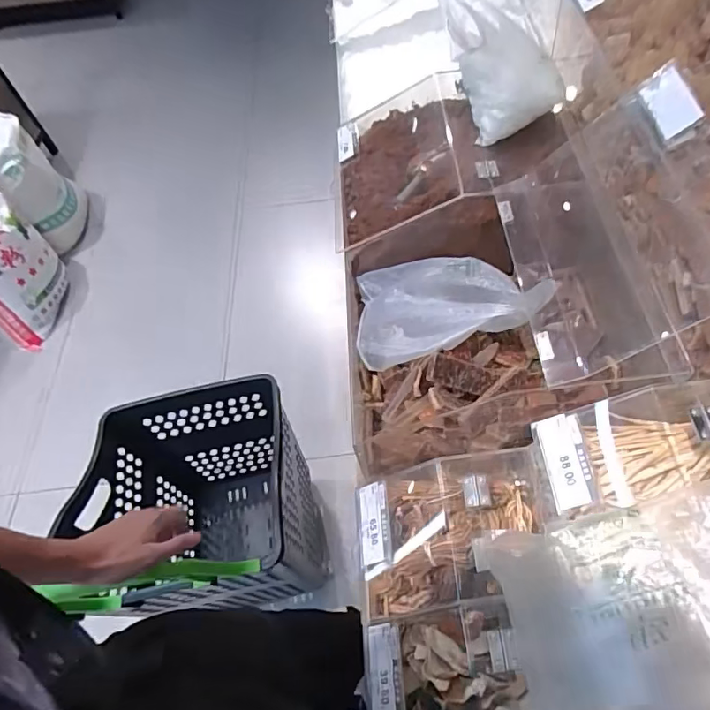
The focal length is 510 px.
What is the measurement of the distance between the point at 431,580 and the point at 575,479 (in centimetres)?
22.7

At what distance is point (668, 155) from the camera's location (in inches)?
20.97

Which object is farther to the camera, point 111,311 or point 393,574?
point 111,311

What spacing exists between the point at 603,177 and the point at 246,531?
3.751 feet

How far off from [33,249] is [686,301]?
193.5cm

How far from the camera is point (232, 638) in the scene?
48.3 cm

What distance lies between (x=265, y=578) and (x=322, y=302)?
1492mm

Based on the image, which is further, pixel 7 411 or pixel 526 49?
pixel 7 411

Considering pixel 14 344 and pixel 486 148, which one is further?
pixel 14 344

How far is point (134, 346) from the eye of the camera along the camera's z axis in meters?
2.134

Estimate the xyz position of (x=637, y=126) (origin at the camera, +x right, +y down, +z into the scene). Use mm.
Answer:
(337, -268, 587)

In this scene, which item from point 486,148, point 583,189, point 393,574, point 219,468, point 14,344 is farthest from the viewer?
point 14,344

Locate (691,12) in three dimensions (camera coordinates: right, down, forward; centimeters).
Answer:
(45.0, -45.1, 66.4)

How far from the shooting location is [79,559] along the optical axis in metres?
0.533

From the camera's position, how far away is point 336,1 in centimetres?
131.4

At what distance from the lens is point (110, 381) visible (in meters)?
2.011

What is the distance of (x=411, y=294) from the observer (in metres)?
0.737

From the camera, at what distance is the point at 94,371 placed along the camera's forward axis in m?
1.993

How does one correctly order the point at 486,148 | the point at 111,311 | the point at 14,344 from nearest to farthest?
the point at 486,148 → the point at 14,344 → the point at 111,311

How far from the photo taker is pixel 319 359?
7.517 ft

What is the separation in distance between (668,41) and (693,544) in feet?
2.141

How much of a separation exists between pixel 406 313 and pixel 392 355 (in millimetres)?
64

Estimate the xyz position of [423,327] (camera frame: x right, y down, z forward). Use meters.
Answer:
(0.099, -0.035, 0.693)
